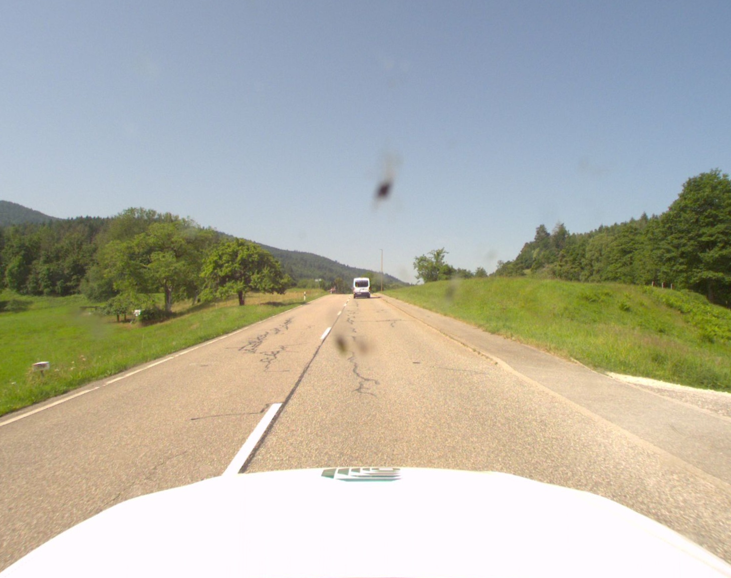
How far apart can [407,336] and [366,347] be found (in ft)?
10.0

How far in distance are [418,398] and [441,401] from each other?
341 mm

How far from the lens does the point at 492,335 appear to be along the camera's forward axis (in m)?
14.5

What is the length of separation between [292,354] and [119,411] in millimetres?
5141

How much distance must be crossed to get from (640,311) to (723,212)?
38387mm

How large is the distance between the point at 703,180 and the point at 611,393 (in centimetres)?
6892

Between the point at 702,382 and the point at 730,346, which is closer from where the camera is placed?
the point at 702,382

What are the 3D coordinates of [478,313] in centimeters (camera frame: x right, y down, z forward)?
(506, 108, 2208)

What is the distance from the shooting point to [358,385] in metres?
7.68

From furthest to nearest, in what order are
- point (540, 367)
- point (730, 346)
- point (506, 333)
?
point (730, 346) → point (506, 333) → point (540, 367)

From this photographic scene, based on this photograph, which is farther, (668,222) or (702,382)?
(668,222)

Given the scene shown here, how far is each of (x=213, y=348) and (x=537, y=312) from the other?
51.3 feet

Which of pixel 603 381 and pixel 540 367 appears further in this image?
pixel 540 367

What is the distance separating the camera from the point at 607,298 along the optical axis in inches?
1253

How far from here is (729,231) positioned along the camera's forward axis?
187 feet

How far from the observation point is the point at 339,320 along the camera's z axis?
22.6 meters

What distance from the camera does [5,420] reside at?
6423 mm

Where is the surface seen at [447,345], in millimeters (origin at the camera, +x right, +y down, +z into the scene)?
(2079, 1443, 12523)

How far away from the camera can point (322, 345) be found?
42.5 feet

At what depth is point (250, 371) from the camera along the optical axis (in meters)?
9.28

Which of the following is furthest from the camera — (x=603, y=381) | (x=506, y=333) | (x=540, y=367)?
(x=506, y=333)

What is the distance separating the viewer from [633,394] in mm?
7045

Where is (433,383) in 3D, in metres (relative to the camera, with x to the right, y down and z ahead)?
(1.06, 1.49, 7.75)
